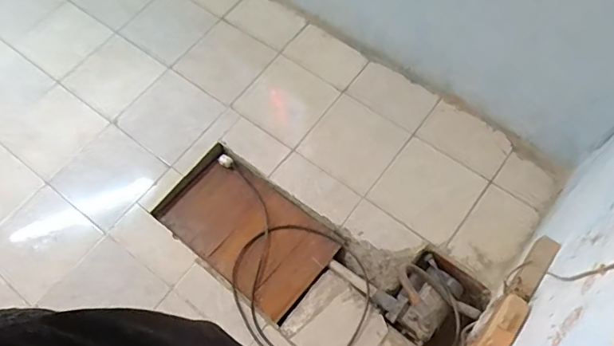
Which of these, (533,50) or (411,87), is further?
(411,87)

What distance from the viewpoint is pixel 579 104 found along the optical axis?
1506 mm

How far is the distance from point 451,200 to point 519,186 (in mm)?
230

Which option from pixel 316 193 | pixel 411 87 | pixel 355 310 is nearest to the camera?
pixel 355 310

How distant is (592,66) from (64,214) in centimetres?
175.7

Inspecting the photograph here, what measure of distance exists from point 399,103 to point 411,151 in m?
0.209

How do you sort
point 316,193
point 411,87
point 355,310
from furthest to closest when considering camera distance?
1. point 411,87
2. point 316,193
3. point 355,310

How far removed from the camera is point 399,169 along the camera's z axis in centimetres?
164.1

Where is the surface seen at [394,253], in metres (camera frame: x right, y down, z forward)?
(0.271, 0.249, 1.486)

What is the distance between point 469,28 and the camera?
1.675 metres

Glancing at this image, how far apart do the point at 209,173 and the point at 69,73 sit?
61.8cm

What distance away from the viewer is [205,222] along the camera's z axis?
1.533 m

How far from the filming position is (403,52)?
179.7cm

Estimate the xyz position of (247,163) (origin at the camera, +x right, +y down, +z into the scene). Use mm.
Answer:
(-197, -30, 1585)

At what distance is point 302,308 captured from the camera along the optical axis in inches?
56.04

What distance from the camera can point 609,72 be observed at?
1.416 m

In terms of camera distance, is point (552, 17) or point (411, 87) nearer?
point (552, 17)

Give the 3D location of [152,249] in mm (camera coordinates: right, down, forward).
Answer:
(-469, 234, 1456)

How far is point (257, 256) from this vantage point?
1498mm

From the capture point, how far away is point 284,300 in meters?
1.436

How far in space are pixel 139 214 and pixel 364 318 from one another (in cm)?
77.7

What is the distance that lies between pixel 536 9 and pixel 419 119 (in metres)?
0.503

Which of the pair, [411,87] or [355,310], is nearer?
[355,310]
